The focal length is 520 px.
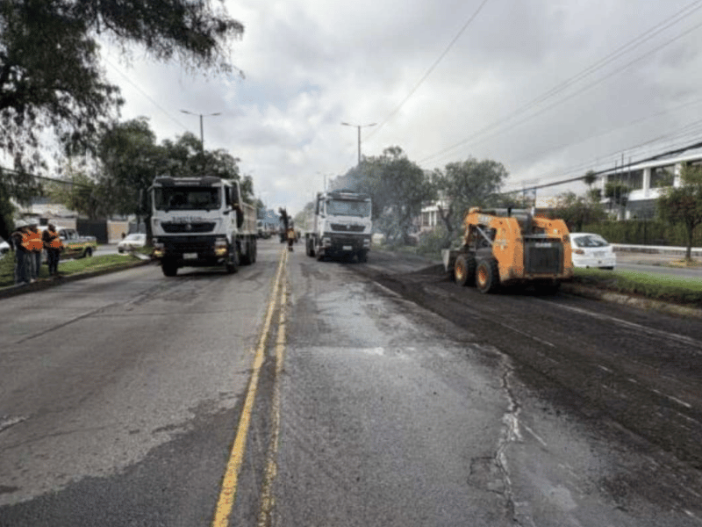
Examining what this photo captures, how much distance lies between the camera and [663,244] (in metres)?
36.5

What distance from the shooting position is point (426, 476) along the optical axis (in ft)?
11.1

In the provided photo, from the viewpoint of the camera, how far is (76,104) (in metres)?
16.8

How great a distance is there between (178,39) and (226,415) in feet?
40.6

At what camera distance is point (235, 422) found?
432 cm

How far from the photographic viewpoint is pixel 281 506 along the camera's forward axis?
3.04m

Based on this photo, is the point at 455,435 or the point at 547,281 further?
the point at 547,281

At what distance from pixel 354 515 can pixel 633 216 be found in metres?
57.0

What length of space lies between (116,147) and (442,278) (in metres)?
12.2

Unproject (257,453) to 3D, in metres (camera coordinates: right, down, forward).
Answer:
(-0.67, 1.37, 3.72)

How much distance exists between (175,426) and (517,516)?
274 centimetres

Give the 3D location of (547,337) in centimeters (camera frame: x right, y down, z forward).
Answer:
(289, 109, 757)

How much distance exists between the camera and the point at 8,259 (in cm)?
1792

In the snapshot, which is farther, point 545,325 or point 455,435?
point 545,325

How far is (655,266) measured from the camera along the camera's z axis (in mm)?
24578

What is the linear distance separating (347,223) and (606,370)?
18.1m

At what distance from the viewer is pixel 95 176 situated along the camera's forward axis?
23.2 meters

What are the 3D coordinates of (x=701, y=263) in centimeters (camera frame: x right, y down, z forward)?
(1725, 2, 2538)

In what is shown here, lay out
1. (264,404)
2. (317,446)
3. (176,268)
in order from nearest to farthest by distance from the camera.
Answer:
(317,446) < (264,404) < (176,268)

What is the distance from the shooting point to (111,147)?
18078 millimetres

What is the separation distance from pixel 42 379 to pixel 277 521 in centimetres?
407

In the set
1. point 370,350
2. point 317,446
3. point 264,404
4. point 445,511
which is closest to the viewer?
point 445,511

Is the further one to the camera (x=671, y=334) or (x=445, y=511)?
(x=671, y=334)
